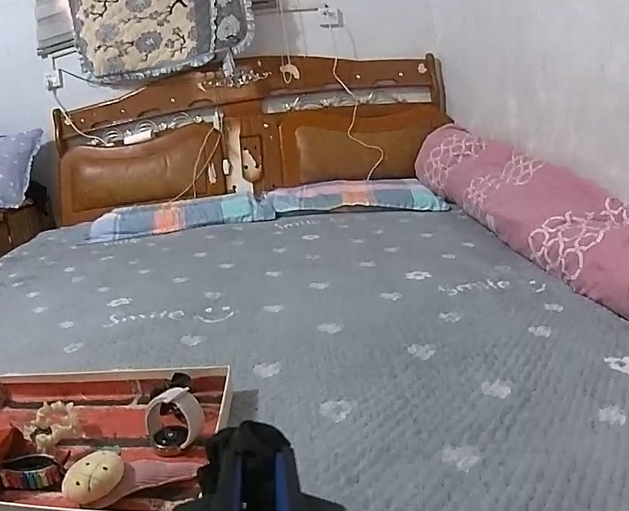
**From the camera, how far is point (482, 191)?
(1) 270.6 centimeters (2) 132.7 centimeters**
(2) 132.7 centimeters

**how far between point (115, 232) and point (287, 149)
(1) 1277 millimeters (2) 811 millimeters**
(2) 811 millimeters

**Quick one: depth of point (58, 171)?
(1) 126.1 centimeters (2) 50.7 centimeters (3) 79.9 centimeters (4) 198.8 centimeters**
(4) 198.8 centimeters

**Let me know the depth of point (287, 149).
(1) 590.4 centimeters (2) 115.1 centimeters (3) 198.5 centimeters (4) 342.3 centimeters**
(3) 198.5 centimeters

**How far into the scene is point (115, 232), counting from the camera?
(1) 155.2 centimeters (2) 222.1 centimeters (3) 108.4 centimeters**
(1) 155.2 centimeters

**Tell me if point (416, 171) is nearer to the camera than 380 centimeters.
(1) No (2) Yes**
(2) Yes

